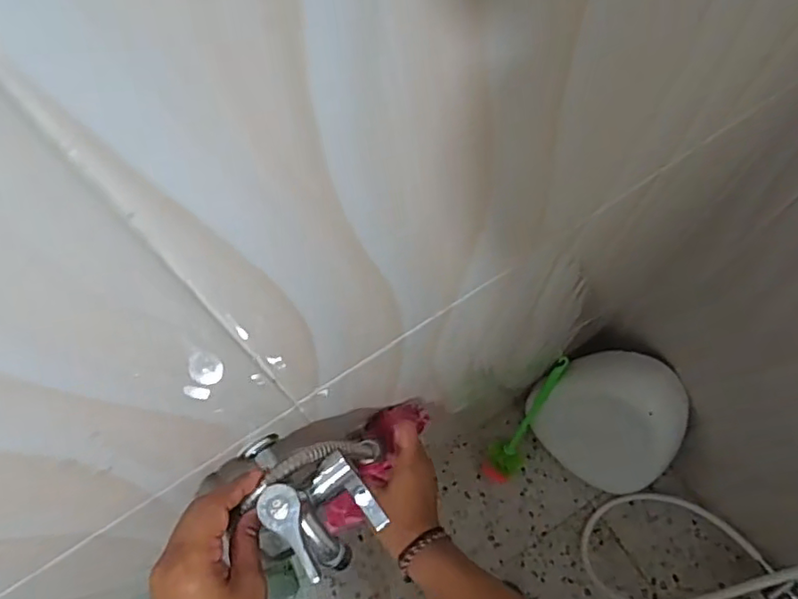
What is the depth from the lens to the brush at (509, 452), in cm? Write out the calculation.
Opposite edges: (570, 359), (482, 474)
Physical size across the view: about 29.5 cm
Apparent size = sqrt((570 - 482)^2 + (474 - 359)^2) = 145 px
Focal length: about 610 px
Depth = focal length * physical size / apparent size = 610 * 29.5 / 145 = 124.1 cm
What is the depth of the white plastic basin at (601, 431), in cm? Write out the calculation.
Opposite edges: (658, 359), (581, 479)
Physical size across the view: about 27.6 cm
Apparent size = sqrt((658 - 581)^2 + (479 - 359)^2) = 143 px
Depth = focal length * physical size / apparent size = 610 * 27.6 / 143 = 117.7 cm
